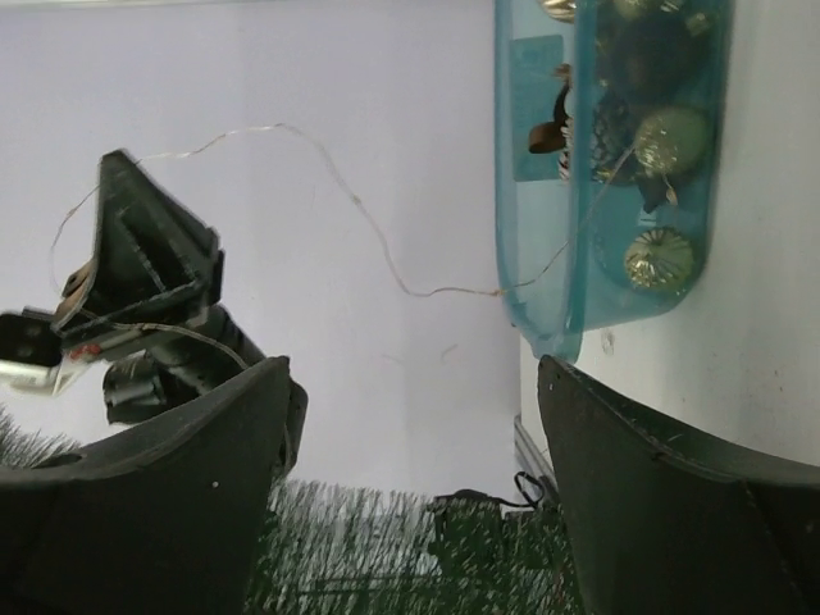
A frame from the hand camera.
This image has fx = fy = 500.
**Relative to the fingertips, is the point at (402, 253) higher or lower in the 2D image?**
Higher

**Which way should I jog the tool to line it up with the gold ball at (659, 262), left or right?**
Right

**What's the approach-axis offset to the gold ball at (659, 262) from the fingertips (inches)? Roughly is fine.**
5in

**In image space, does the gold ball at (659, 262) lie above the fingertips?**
Yes

